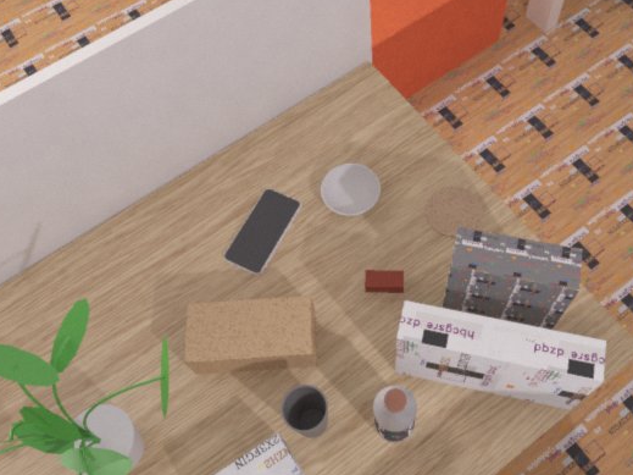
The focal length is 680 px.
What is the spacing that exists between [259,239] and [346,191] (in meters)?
0.180

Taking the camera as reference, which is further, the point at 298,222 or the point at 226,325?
the point at 298,222

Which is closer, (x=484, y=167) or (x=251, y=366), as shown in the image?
(x=251, y=366)

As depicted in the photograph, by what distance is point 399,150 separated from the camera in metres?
1.255

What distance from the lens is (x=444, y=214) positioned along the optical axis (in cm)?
118.6

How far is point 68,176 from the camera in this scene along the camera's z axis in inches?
43.98

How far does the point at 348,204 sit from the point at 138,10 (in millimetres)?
1896

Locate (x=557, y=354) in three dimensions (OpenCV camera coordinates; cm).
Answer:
(31.9, 15.5, 88.4)

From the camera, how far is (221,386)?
3.613 feet

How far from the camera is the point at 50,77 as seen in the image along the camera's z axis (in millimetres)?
950

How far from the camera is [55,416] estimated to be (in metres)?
0.840

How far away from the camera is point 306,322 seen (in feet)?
3.452

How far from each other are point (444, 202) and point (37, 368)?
2.311 feet

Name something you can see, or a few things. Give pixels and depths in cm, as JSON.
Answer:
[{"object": "phone", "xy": [262, 231], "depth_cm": 120.2}, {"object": "box", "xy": [250, 335], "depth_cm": 105.3}]

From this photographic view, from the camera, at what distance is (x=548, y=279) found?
89.7cm

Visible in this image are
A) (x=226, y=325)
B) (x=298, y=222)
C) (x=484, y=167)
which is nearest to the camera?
(x=226, y=325)

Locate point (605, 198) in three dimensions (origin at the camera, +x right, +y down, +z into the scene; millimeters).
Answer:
(956, -129, 2193)

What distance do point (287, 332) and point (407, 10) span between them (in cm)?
140.5
